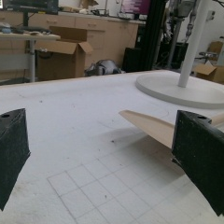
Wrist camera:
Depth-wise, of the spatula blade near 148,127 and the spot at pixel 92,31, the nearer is the spatula blade near 148,127.
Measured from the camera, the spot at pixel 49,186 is 171mm away.
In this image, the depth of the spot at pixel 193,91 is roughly 474mm.
